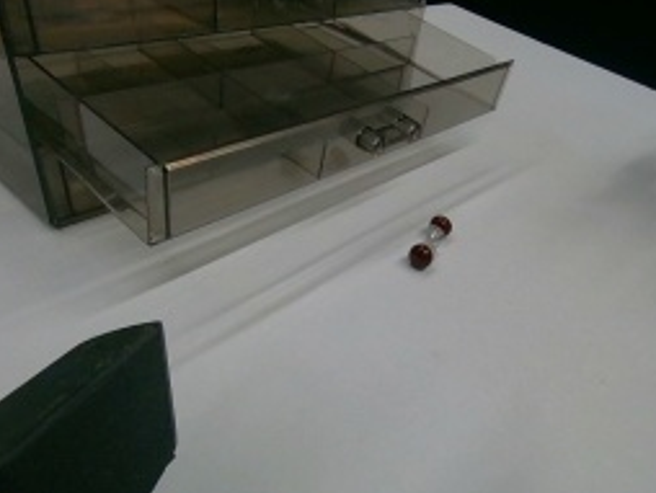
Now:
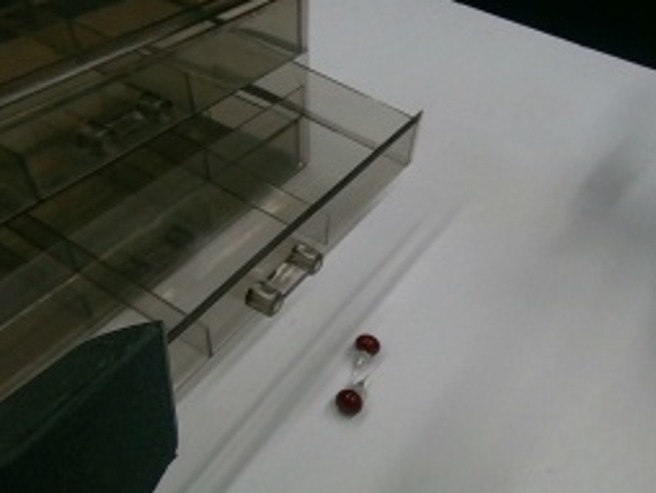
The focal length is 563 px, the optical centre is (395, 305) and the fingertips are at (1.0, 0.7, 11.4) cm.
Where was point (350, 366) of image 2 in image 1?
[424, 238]
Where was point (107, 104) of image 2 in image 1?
out of view
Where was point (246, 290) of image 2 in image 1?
[355, 134]
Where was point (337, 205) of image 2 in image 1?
[436, 102]
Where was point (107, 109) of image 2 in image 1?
out of view
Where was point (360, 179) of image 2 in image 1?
[457, 89]
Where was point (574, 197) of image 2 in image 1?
[619, 175]
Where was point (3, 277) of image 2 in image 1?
[169, 84]
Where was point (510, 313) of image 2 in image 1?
[563, 238]
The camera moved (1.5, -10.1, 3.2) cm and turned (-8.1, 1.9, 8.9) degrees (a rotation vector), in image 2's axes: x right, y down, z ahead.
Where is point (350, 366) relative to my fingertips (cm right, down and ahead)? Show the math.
Match in image 1: (424, 238)
Lens distortion: small
Corrected for the turn = (424, 238) rotated by (8.1, -1.9, -8.9) degrees = (389, 153)
Shift in y = 153 − 366 = -213 px
Pixels from centre = 153 − 305 = -152 px
Depth = (focal length × move down − pixels from centre × move ahead) ÷ shift = (563 × (-10.1) − (-152) × 3.2) ÷ (-213) = (-5686.3 − (-486.4)) ÷ (-213) = -5199.9 ÷ (-213) = 24.4 cm
Right of the camera = (x − centre x) × depth ÷ focal length = (350 − 395) × 24.4 ÷ 563 = -2.0 cm
Down from the camera = (y − centre y) × depth ÷ focal length = (366 − 305) × 24.4 ÷ 563 = 2.6 cm
From the fingertips = (right, down, depth) − fingertips = (-2.0, 2.6, 24.4) − (1.0, 0.7, 11.4) = (-3.0, 1.9, 13.0) cm
Between the fingers? no
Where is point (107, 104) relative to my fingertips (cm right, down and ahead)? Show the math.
Match in image 1: out of view, so can't triangulate
Depth by eye ≈ 19.2 cm
Right of the camera = (x − centre x) × depth ÷ focal length = (107 − 395) × 19.2 ÷ 563 = -9.8 cm
Down from the camera = (y − centre y) × depth ÷ focal length = (104 − 305) × 19.2 ÷ 563 = -6.9 cm
From the fingertips = (right, down, depth) − fingertips = (-9.8, -6.9, 19.2) − (1.0, 0.7, 11.4) = (-10.8, -7.6, 7.8) cm
Between the fingers? no
